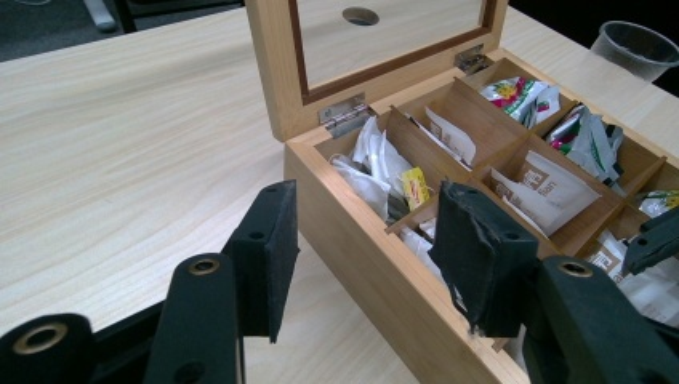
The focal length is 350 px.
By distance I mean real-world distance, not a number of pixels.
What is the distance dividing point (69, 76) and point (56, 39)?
136.9 centimetres

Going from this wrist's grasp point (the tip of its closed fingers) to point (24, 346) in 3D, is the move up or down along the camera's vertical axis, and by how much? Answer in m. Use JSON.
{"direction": "down", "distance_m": 0.016}

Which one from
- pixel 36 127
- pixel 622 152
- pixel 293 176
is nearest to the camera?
pixel 293 176

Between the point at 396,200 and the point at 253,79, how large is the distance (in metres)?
0.220

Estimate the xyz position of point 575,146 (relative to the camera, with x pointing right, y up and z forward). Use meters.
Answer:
(0.162, 0.032, 0.237)

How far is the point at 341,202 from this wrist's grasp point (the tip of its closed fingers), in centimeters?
7.1

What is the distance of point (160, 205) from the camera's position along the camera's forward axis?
0.252 m

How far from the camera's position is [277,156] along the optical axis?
295 mm

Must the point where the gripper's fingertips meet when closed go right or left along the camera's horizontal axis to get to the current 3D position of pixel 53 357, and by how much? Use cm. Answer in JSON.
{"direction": "left", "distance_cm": 5.2}

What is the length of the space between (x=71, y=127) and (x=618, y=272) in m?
0.406

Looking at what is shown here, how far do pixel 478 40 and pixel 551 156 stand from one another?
118 mm

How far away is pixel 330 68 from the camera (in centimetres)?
21.2

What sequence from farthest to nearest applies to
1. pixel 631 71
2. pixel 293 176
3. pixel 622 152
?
pixel 631 71
pixel 622 152
pixel 293 176

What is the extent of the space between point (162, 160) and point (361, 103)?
165 millimetres

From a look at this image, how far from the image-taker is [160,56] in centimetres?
35.4

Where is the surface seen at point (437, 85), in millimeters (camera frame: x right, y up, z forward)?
(73, 79, 258)

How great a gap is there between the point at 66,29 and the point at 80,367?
5.846ft

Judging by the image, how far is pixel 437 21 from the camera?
0.860ft

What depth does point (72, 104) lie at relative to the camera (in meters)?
0.299

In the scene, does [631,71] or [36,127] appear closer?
[36,127]

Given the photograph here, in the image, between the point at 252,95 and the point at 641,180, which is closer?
the point at 641,180

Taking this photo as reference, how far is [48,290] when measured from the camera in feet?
0.682

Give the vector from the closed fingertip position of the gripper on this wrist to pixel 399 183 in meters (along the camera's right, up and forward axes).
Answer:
(0.026, 0.013, 0.092)

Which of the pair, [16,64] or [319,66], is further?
[16,64]

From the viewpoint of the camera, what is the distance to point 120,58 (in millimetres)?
344

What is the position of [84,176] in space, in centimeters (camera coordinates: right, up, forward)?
(-19.1, 1.2, 25.7)

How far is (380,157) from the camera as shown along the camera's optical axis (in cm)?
20.6
